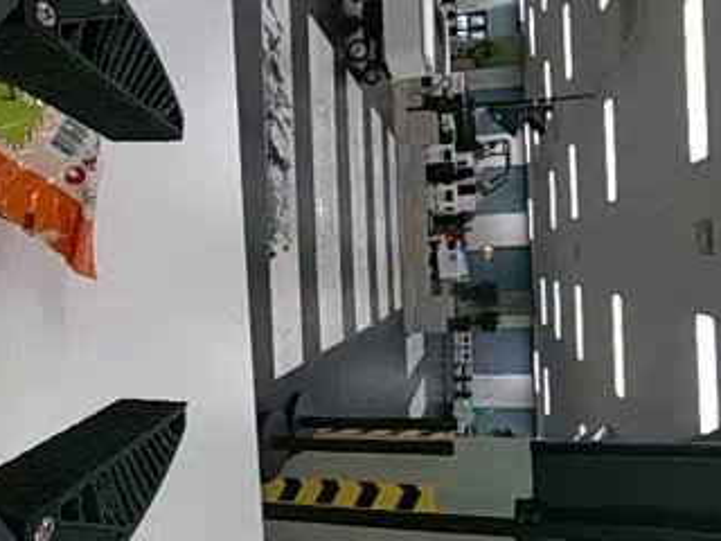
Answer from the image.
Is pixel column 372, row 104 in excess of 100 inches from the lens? yes
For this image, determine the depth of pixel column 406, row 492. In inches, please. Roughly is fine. about 87 inches
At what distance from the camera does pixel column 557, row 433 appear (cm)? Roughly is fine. about 1072 centimeters
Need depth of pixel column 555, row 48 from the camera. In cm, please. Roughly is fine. about 917 centimeters
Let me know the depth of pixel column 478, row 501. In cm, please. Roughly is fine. about 215 centimeters
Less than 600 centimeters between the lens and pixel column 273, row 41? yes
